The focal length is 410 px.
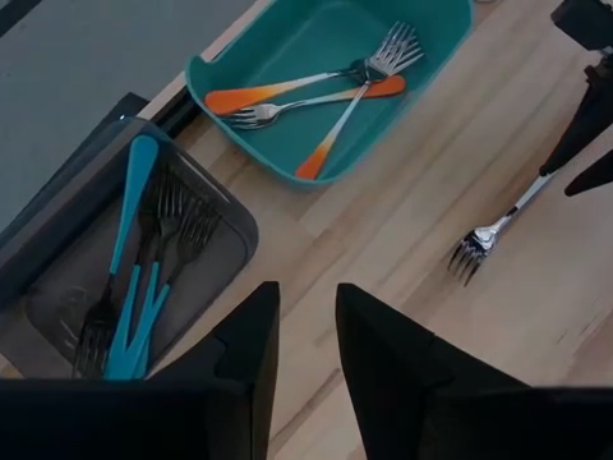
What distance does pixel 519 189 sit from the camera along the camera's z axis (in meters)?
0.385

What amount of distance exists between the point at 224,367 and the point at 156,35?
1.440 m

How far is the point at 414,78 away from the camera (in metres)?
0.384

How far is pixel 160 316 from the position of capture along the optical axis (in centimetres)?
33.7

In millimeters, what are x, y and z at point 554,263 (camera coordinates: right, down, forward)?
(217, 30, 376)

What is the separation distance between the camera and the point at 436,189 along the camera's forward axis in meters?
0.378

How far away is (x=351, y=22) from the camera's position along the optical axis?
39.3 centimetres

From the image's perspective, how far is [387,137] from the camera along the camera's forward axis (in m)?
0.383

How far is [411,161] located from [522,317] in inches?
6.49

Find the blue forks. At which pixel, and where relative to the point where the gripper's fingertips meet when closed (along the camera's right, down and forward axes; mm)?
[129, 302], offset (-147, 39, 218)

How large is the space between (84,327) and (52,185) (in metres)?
0.120

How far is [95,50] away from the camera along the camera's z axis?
1.245m

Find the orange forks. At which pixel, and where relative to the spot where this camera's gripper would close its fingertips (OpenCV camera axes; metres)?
(277, 90), offset (-0.027, -0.136, 0.234)

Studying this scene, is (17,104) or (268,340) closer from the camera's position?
(268,340)

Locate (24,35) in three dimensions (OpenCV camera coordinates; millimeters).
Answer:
(-886, -614, 1235)

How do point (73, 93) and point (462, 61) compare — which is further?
point (73, 93)

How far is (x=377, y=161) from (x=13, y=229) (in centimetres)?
30.1

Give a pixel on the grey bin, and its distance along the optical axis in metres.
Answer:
[33, 276], 0.325 metres

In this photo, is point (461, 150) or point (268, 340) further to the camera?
point (461, 150)

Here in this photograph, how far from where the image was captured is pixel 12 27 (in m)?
1.235

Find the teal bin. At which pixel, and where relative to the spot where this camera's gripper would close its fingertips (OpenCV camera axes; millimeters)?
(295, 141), offset (-13, -100, 262)
